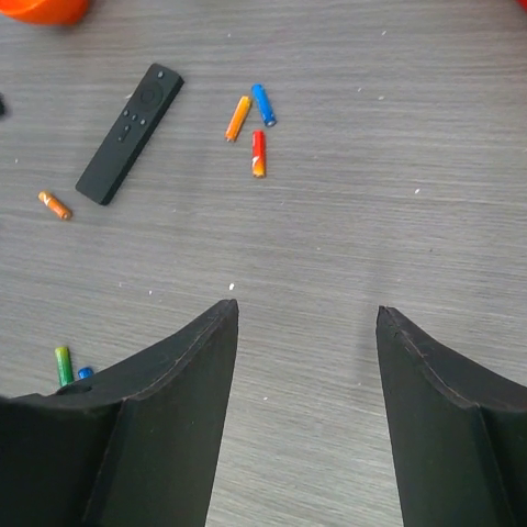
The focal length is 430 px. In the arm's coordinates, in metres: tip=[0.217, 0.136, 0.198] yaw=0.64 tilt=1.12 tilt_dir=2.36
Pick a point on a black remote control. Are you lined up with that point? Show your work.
Black remote control: at (127, 137)
Where the gripper would land if lowered straight down: (382, 340)
Gap right in the image ~ -0.236 m
Gap up in the image ~ 0.195 m
Image right, in the arm's axes = (cos(yaw), sin(yaw)) = (cos(0.64), sin(0.64)) = (0.802, 0.597)
Image up, in the arm's axes = (-sin(yaw), cos(yaw)) = (-0.597, 0.802)
Move = gap right * image right + gap up * image up = -0.236 * (0.802, 0.597) + 0.195 * (-0.597, 0.802) = (-0.306, 0.015) m
Goal = tip + move = (0.217, 0.136) + (-0.306, 0.015) = (-0.089, 0.151) m
Distance to move = sqrt((-0.306)**2 + 0.015**2) = 0.306 m
Lined up (within 0.02 m)? 0.306 >= 0.02, so no
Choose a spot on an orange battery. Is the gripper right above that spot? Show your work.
Orange battery: at (244, 104)
Where the gripper would land if lowered straight down: (382, 340)
Gap right in the image ~ -0.116 m
Gap up in the image ~ 0.211 m
Image right, in the arm's axes = (cos(yaw), sin(yaw)) = (cos(0.64), sin(0.64)) = (0.802, 0.597)
Image up, in the arm's axes = (-sin(yaw), cos(yaw)) = (-0.597, 0.802)
Move = gap right * image right + gap up * image up = -0.116 * (0.802, 0.597) + 0.211 * (-0.597, 0.802) = (-0.219, 0.100) m
Goal = tip + move = (0.217, 0.136) + (-0.219, 0.100) = (-0.002, 0.236) m
Distance to move = sqrt((-0.219)**2 + 0.100**2) = 0.241 m
Lined up (within 0.02 m)? 0.241 >= 0.02, so no
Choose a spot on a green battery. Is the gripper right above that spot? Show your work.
Green battery: at (62, 351)
Where the gripper would land if lowered straight down: (382, 340)
Gap right in the image ~ -0.290 m
Gap up in the image ~ -0.009 m
Image right, in the arm's axes = (cos(yaw), sin(yaw)) = (cos(0.64), sin(0.64)) = (0.802, 0.597)
Image up, in the arm's axes = (-sin(yaw), cos(yaw)) = (-0.597, 0.802)
Move = gap right * image right + gap up * image up = -0.290 * (0.802, 0.597) + (-0.009) * (-0.597, 0.802) = (-0.227, -0.180) m
Goal = tip + move = (0.217, 0.136) + (-0.227, -0.180) = (-0.010, -0.044) m
Distance to move = sqrt((-0.227)**2 + (-0.180)**2) = 0.290 m
Lined up (within 0.02 m)? 0.290 >= 0.02, so no
